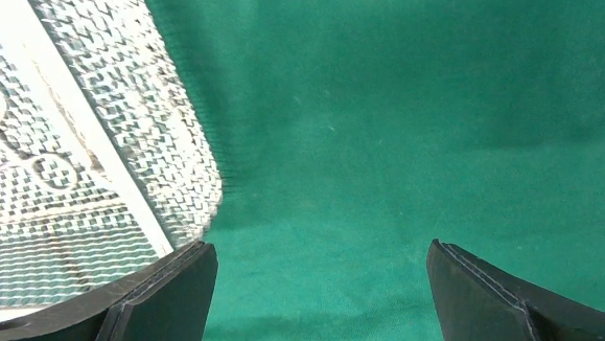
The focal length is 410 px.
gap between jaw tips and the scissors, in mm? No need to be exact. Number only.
178
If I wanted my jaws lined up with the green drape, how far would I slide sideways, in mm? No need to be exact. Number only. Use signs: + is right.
33
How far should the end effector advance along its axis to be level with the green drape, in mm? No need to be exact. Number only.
57
